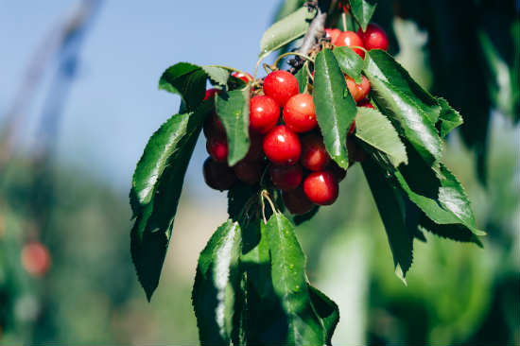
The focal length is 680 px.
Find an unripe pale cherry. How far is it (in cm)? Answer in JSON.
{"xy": [282, 146], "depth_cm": 34.8}
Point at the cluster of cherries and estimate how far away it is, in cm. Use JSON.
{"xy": [288, 135], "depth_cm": 35.0}
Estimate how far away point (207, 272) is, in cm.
34.9
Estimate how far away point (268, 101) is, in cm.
35.1
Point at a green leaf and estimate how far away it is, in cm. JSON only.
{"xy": [161, 191], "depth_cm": 35.2}
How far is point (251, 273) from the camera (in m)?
0.34
